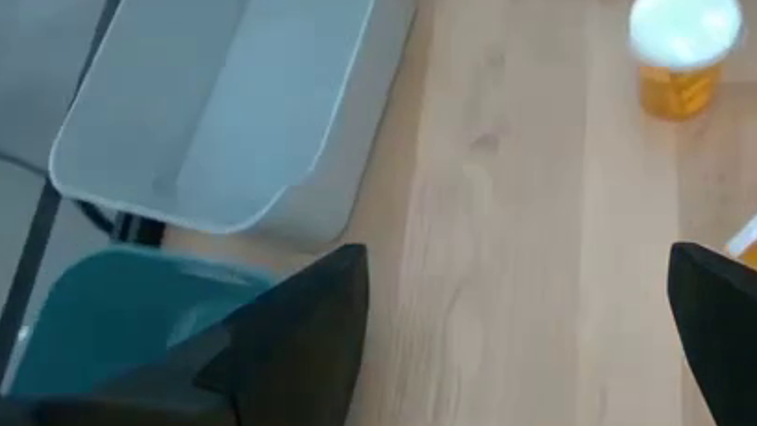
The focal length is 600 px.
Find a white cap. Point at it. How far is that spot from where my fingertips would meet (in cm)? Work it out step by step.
Where the fingertips would meet: at (523, 273), depth ≈ 11.0 cm
White cap: at (687, 12), depth ≈ 25.4 cm
Ahead = object depth − fingertip depth = 25.4 − 11.0 = 14.4 cm
Right of the fingertips ≈ 8.3 cm
Down from the fingertips ≈ -8.6 cm
Total distance = √(ahead² + right² + down²) = √(14.4² + 8.3² + (-8.6)²) = 18.7 cm
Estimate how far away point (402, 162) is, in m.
0.339
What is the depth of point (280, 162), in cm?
35.8
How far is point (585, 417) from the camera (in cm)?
27.1
